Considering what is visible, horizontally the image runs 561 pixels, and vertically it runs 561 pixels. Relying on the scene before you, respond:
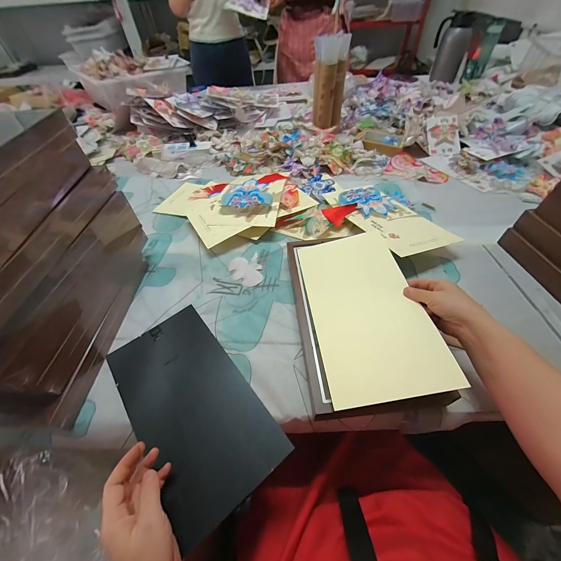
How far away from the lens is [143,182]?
0.87 m

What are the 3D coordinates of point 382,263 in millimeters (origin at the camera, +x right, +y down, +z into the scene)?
(190, -32, 478)

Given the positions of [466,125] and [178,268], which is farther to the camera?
[466,125]

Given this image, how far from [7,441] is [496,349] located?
719 mm

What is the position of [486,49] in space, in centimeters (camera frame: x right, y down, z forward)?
(111.0, -124.6, 138.3)

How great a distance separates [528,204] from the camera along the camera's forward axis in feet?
2.25

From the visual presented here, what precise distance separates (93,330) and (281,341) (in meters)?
0.33

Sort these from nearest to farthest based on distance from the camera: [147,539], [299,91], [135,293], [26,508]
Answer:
[147,539], [26,508], [135,293], [299,91]

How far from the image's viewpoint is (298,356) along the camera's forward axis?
17.43 inches

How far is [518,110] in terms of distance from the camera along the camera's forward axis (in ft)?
3.09

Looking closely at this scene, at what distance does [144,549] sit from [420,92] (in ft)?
5.07

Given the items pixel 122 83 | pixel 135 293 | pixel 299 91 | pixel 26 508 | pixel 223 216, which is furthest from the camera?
pixel 299 91

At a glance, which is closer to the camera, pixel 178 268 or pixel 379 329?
pixel 379 329

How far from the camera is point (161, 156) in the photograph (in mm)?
956

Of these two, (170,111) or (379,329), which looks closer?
(379,329)

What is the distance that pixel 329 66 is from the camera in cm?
88.5

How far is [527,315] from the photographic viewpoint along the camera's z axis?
0.48 metres

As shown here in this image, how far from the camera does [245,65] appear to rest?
5.961 ft

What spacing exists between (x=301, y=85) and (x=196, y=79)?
0.81m

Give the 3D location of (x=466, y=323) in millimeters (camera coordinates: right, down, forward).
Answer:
(260, 60, 358)

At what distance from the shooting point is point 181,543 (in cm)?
29.9

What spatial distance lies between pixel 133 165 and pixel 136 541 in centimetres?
107.1

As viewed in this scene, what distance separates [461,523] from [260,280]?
1.686 ft
